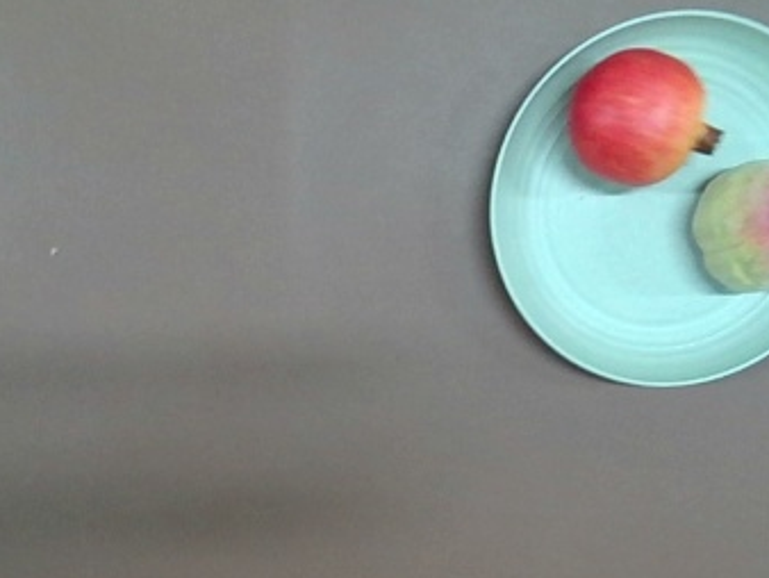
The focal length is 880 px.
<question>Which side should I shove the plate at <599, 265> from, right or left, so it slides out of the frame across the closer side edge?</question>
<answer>Left.</answer>
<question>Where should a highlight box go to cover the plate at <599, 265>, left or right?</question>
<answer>Right.</answer>
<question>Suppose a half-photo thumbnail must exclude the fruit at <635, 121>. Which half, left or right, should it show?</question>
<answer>Left.</answer>
